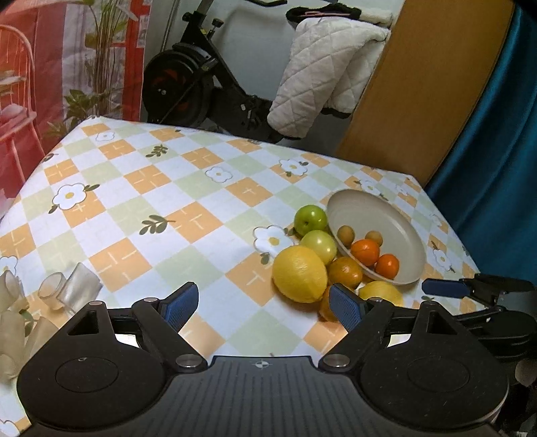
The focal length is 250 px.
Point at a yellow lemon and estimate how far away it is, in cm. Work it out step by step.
Location: (299, 272)
Edge pixels: (299, 245), (299, 302)
Apparent span = 302 - 245 = 57 px
Actual span ~ 5.9 cm
Depth = focal length * actual span / apparent span = 250 * 5.9 / 57 = 25.9 cm
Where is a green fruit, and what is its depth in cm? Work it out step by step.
Location: (310, 217)
Edge pixels: (293, 223), (325, 214)
Apparent span = sqrt((325 - 293)**2 + (223 - 214)**2) = 33 px
Actual span ~ 4.5 cm
Depth = focal length * actual span / apparent span = 250 * 4.5 / 33 = 34.1 cm
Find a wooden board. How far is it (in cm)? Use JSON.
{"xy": [437, 63], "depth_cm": 44.8}
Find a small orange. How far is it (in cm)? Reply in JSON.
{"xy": [366, 251], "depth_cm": 31.8}
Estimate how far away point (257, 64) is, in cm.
117.2
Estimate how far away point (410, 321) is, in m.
0.085
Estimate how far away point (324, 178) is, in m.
0.482
